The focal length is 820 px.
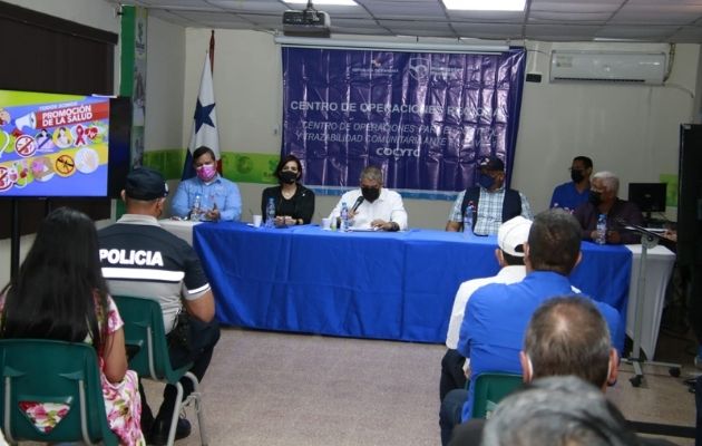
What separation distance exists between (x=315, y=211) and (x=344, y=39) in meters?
1.80

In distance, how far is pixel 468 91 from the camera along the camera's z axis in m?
8.22

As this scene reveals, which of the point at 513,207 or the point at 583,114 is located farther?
the point at 583,114

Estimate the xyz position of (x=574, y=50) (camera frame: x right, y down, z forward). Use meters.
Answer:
(2.22, -1.71, 8.11)

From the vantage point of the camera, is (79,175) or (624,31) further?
(624,31)

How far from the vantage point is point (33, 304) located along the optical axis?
266cm

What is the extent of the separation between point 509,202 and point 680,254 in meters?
3.48

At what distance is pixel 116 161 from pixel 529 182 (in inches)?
173

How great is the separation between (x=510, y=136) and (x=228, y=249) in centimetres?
351

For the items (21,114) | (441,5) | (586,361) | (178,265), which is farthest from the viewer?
(441,5)

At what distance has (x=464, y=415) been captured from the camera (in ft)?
9.11

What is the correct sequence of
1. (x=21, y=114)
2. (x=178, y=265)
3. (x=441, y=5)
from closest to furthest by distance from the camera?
(x=178, y=265) < (x=21, y=114) < (x=441, y=5)

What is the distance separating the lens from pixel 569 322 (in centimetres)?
182

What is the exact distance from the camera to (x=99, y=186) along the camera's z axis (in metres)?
5.52

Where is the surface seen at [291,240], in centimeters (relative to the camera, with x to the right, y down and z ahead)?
(-43, 12, 583)

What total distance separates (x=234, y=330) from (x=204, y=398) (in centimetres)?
153

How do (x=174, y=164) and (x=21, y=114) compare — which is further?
(x=174, y=164)

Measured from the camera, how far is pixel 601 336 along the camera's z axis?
183 centimetres

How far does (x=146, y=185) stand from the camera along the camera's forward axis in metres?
3.46

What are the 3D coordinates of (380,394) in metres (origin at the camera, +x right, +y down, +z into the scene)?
(0.17, 1.00, 4.78)

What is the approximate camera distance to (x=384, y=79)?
8289 millimetres

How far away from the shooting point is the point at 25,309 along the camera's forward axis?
2.65 meters

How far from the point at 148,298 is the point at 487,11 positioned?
4.13 m
